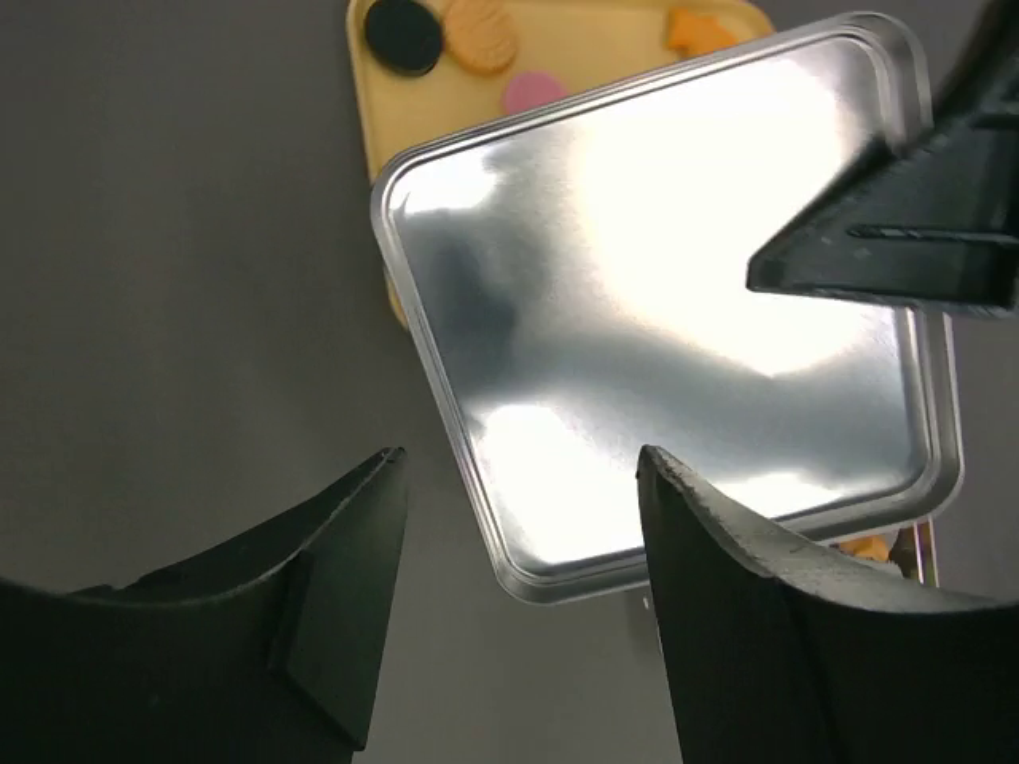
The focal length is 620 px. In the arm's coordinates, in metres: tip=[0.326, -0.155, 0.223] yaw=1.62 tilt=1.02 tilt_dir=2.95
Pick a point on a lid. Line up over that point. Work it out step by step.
Lid: pixel (570, 242)
Where the gripper would land: (388, 455)
Error right in the image: about 0.040 m
Error up in the image: about 0.077 m
Image right, in the arm's axes = (cos(yaw), sin(yaw)) = (cos(1.62), sin(1.62)) = (-0.049, 0.999)
Image up, in the arm's axes = (-sin(yaw), cos(yaw)) = (-0.999, -0.049)
Move = error right * image right + error up * image up = 0.040 * (-0.049, 0.999) + 0.077 * (-0.999, -0.049) = (-0.079, 0.036) m
Goal = tip + move = (0.326, -0.155) + (-0.079, 0.036) = (0.247, -0.119) m
Length of the move = sqrt((-0.079)^2 + 0.036^2) = 0.087 m
Already lined up (within 0.02 m)? 0.087 >= 0.02, so no
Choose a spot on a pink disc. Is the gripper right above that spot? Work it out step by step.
Pink disc: pixel (532, 88)
Where the gripper would land: (388, 455)
Error right in the image: about 0.079 m
Error up in the image: about 0.221 m
Image right, in the arm's axes = (cos(yaw), sin(yaw)) = (cos(1.62), sin(1.62)) = (-0.049, 0.999)
Image up, in the arm's axes = (-sin(yaw), cos(yaw)) = (-0.999, -0.049)
Move = error right * image right + error up * image up = 0.079 * (-0.049, 0.999) + 0.221 * (-0.999, -0.049) = (-0.225, 0.068) m
Goal = tip + move = (0.326, -0.155) + (-0.225, 0.068) = (0.101, -0.087) m
Length of the move = sqrt((-0.225)^2 + 0.068^2) = 0.235 m
Lined up (within 0.02 m)? 0.235 >= 0.02, so no
